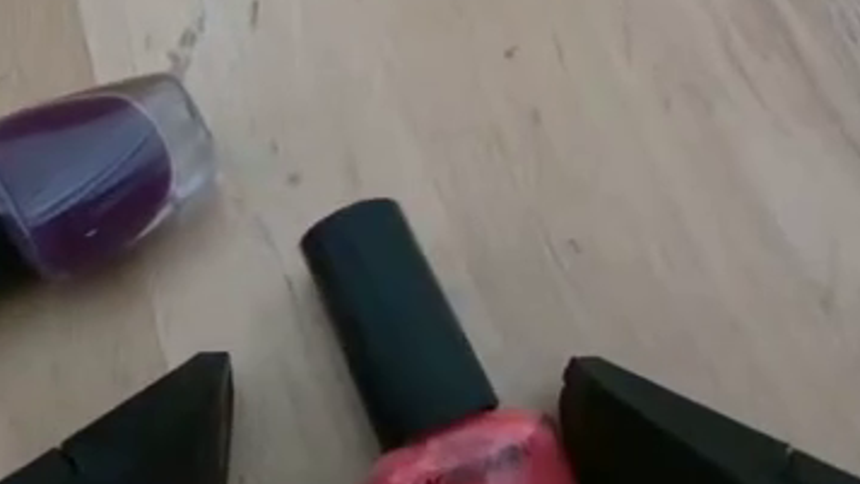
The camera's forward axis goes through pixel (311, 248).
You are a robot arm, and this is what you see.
- How many mm is the purple bottle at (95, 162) from the camera along each axis? The axes are x forward, y left, z up; give signed x, y, z.
= (97, 27, 11)
